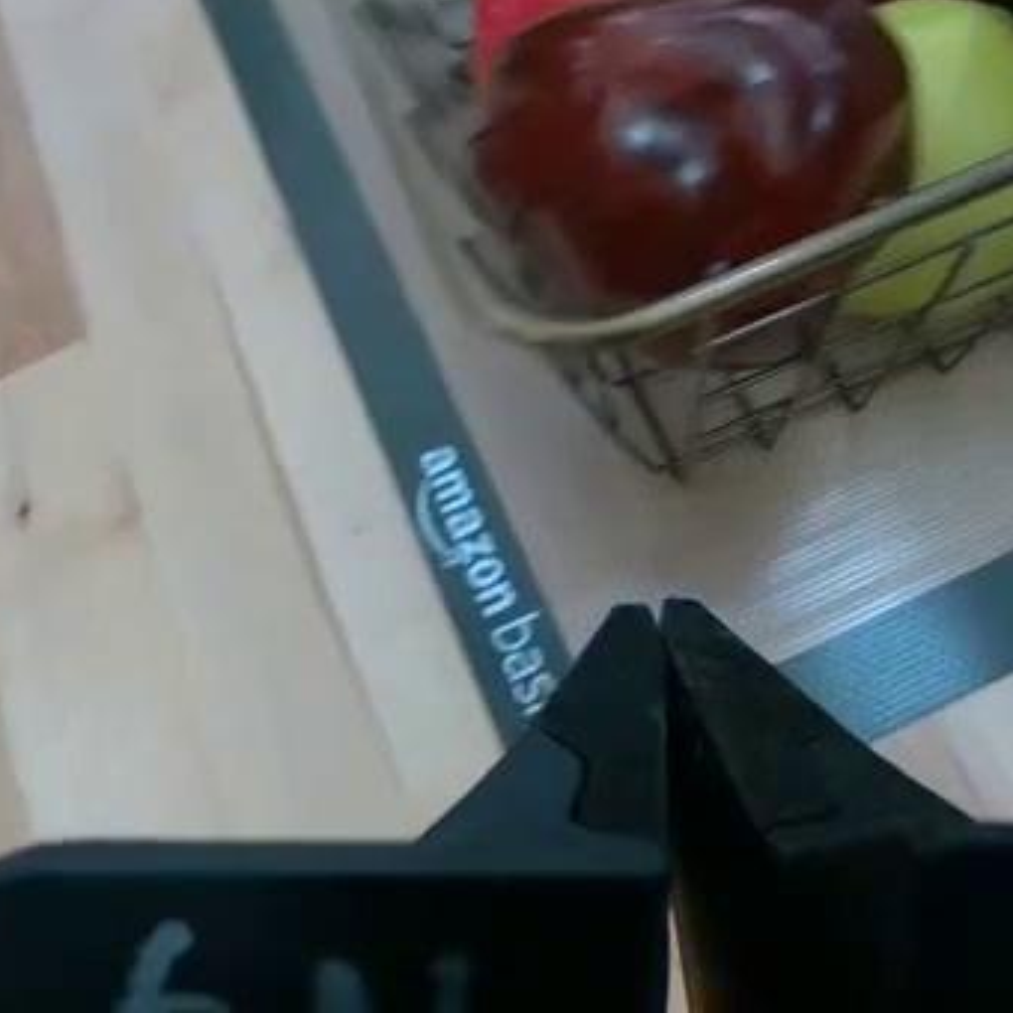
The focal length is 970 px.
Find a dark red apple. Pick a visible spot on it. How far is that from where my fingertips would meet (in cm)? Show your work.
Where the fingertips would meet: at (652, 657), depth ~ 10.9 cm
Dark red apple: at (695, 135), depth ~ 15.8 cm
Ahead = object depth - fingertip depth = 15.8 - 10.9 = 4.9 cm
Right of the fingertips ~ 1.2 cm
Down from the fingertips ~ -7.7 cm
Total distance = sqrt(ahead**2 + right**2 + down**2) = sqrt(4.9**2 + 1.2**2 + (-7.7)**2) = 9.2 cm
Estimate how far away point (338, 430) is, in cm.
27.7
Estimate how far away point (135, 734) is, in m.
0.252
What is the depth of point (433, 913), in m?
0.034
